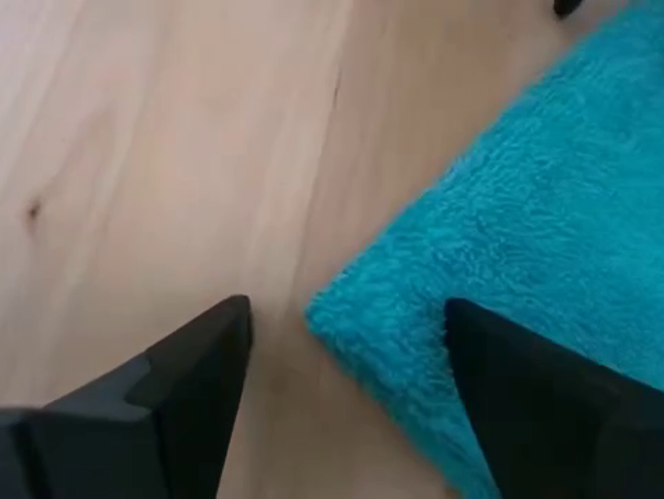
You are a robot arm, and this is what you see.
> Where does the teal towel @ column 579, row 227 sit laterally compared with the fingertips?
Seen from the wrist camera, the teal towel @ column 579, row 227 is offset from the fingertips by 5.8 cm to the right.
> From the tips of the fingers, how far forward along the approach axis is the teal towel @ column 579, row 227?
The gripper's remaining advance to be level with the teal towel @ column 579, row 227 is 1.5 cm.
